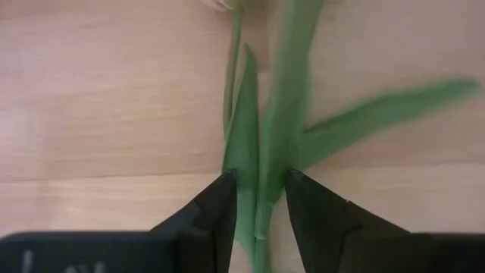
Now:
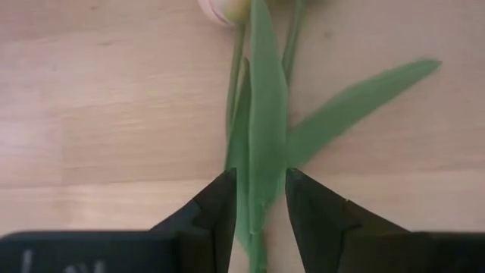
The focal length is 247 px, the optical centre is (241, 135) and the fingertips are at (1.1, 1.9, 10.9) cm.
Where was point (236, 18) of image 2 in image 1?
[235, 1]
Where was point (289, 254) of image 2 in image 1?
[289, 254]
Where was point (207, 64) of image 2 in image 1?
[200, 50]
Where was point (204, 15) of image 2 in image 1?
out of view
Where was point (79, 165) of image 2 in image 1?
[62, 158]
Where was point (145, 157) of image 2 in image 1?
[135, 149]
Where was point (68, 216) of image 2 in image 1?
[51, 213]
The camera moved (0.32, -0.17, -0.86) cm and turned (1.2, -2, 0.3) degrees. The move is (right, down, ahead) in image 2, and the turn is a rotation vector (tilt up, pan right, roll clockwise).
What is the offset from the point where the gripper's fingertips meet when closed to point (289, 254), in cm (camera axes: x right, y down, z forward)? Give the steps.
In image 1: (289, 254)
Lens distortion: small
With the camera's turn undone = (289, 254) rotated by (-1.2, 2, -0.3) degrees = (299, 261)
Shift in x = 299 - 289 = 10 px
Pixels from centre = 299 - 241 = 58 px
Depth = (focal length · move right - pixels from centre · move ahead) / shift = (247 · 0.32 - 58 · (-0.86)) / 10 = (79.04 - (-49.88)) / 10 = 128.92 / 10 = 12.9 cm
Right of the camera = (x - centre x) · depth / focal length = (289 - 241) · 12.9 / 247 = 2.5 cm
Down from the camera = (y - centre y) · depth / focal length = (254 - 135) · 12.9 / 247 = 6.2 cm
Offset = (right, down, depth) - fingertips = (2.5, 6.2, 12.9) - (1.1, 1.9, 10.9) = (1.4, 4.3, 2.0) cm
Is that point where the fingertips would close? no
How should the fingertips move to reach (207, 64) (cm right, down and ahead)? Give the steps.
In image 1: (200, 50)
Lens distortion: small
With the camera's turn undone = (200, 50) rotated by (-1.2, 2, -0.3) degrees = (209, 56)
Shift in y = 56 - 64 = -8 px, too small to triangulate
Depth ≈ 13.3 cm
Right of the camera = (x - centre x) · depth / focal length = (207 - 241) · 13.3 / 247 = -1.8 cm
Down from the camera = (y - centre y) · depth / focal length = (64 - 135) · 13.3 / 247 = -3.8 cm
Offset = (right, down, depth) - fingertips = (-1.8, -3.8, 13.3) - (1.1, 1.9, 10.9) = (-2.9, -5.7, 2.4) cm
Is that point where the fingertips would close? no
